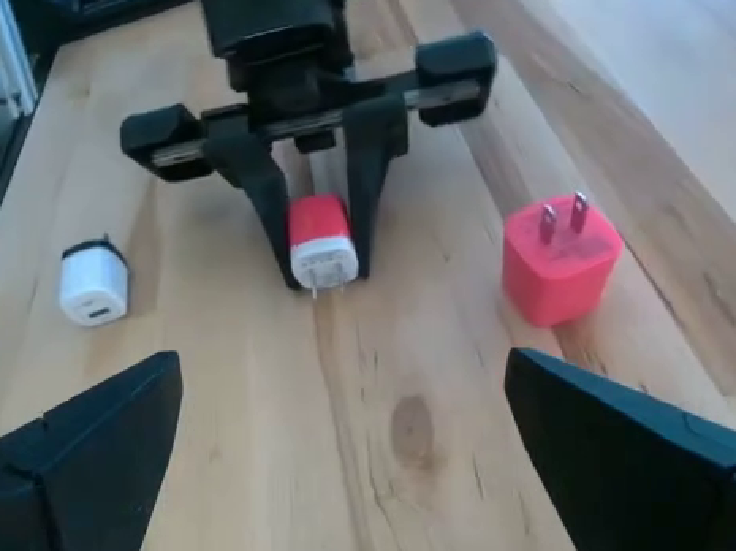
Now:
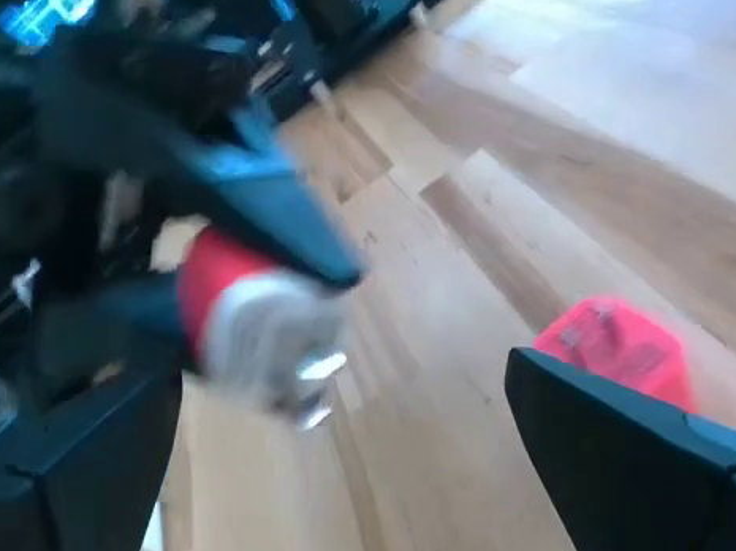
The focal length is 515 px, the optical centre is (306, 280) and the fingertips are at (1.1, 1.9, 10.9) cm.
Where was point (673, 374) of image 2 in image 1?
[601, 266]
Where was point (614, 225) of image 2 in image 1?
[593, 155]
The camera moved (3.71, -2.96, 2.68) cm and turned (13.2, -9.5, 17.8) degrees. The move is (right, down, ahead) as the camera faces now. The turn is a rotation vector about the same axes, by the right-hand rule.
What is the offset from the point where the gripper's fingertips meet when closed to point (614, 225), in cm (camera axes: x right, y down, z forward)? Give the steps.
Same point in image 1: (593, 155)
Lens distortion: small
Corrected for the turn = (593, 155) rotated by (-13.2, 9.5, -17.8) degrees = (659, 169)
Disparity in y = 169 - 225 = -56 px
Pixels from centre = 169 - 280 = -111 px
Depth = (focal length * move down - pixels from centre * move ahead) / disparity = (515 * (-2.96) - (-111) * 2.68) / (-56) = (-1524.4 - (-297.48)) / (-56) = -1226.92 / (-56) = 21.9 cm
Right of the camera: about 13.3 cm
Down from the camera: about -2.3 cm
Offset = (right, down, depth) - fingertips = (13.3, -2.3, 21.9) - (1.1, 1.9, 10.9) = (12.2, -4.2, 11.0) cm
Between the fingers? no
